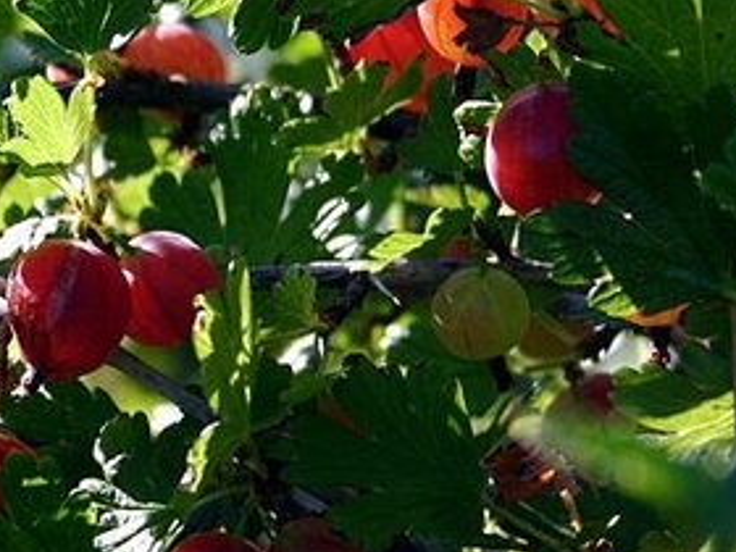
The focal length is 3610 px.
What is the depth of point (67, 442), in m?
0.507
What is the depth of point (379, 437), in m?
0.476
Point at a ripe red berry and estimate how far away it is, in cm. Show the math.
Location: (67, 306)
Edges: (67, 240), (67, 379)
Apparent size = 379 − 240 = 139 px
Real size ≈ 1.9 cm
Distance from the camera = focal length × real size ÷ apparent size = 3610 × 1.9 ÷ 139 = 49.3 cm
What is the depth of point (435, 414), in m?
0.477
